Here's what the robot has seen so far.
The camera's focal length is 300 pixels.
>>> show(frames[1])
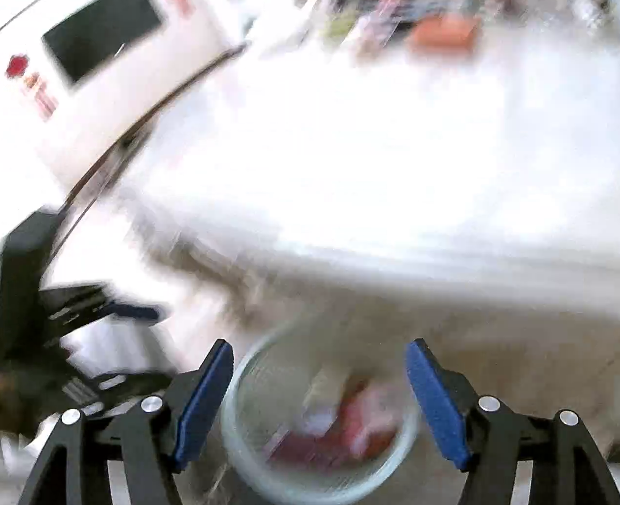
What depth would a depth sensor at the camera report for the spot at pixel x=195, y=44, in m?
~2.663 m

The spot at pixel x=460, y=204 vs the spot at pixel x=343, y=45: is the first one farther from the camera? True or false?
false

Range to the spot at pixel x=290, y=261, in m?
~0.160 m

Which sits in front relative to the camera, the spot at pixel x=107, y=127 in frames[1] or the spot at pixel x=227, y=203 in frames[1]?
the spot at pixel x=227, y=203 in frames[1]

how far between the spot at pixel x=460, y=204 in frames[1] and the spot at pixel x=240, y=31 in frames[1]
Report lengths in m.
~3.940 m

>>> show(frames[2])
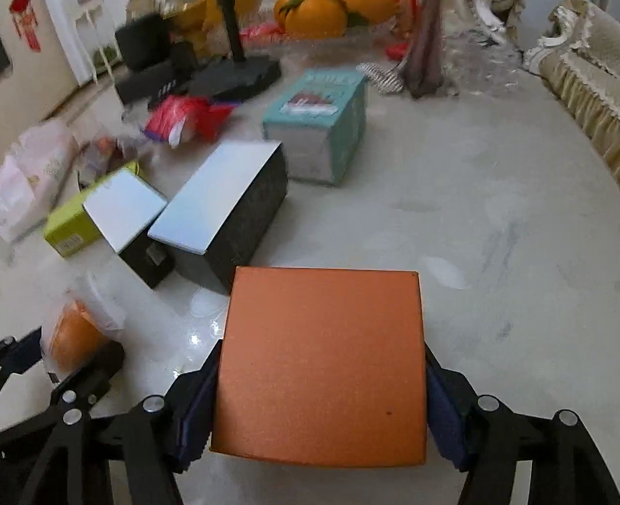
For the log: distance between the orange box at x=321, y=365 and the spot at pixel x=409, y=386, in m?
~0.028 m

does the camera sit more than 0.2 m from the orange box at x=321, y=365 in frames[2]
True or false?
false

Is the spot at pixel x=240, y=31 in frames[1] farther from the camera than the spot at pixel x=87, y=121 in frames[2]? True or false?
true

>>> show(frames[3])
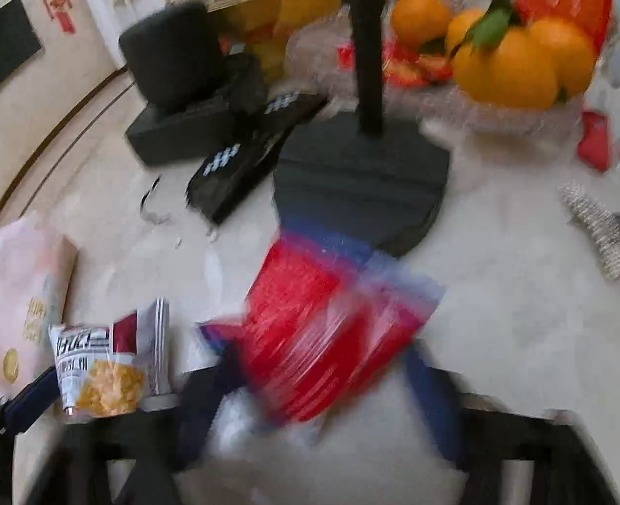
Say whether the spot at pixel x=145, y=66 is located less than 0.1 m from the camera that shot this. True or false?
false

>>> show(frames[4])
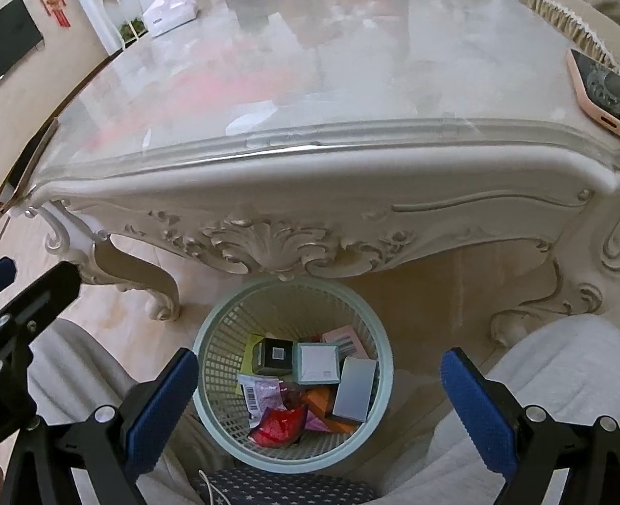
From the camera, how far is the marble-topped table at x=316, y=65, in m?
~0.175 m

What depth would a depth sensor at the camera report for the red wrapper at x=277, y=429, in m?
~0.321 m

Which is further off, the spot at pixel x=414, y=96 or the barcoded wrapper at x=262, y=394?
the barcoded wrapper at x=262, y=394

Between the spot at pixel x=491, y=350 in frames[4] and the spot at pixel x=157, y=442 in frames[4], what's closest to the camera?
the spot at pixel x=157, y=442 in frames[4]

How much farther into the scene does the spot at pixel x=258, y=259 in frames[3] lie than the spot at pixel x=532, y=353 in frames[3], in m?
~0.052 m

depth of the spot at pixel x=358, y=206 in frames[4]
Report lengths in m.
~0.211 m

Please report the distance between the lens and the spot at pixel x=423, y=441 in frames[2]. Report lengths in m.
~0.071 m

